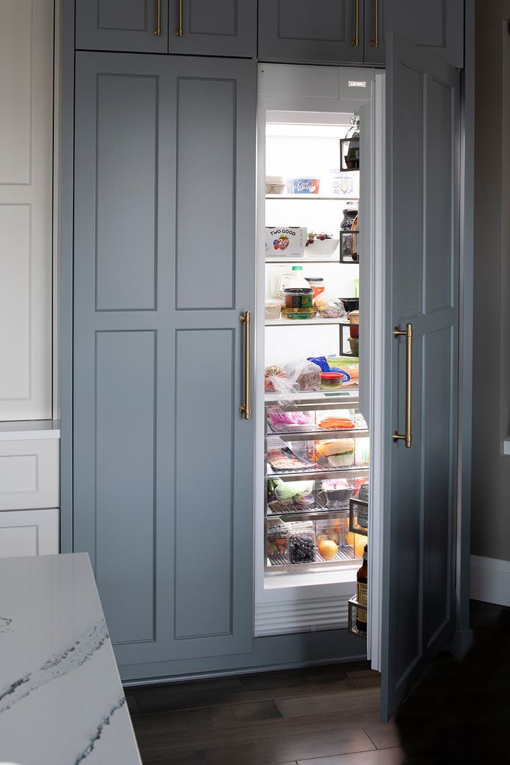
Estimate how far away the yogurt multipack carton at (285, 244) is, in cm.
293.2
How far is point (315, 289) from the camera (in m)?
3.025
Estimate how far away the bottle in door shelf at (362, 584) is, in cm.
272.9
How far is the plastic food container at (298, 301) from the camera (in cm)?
292.2
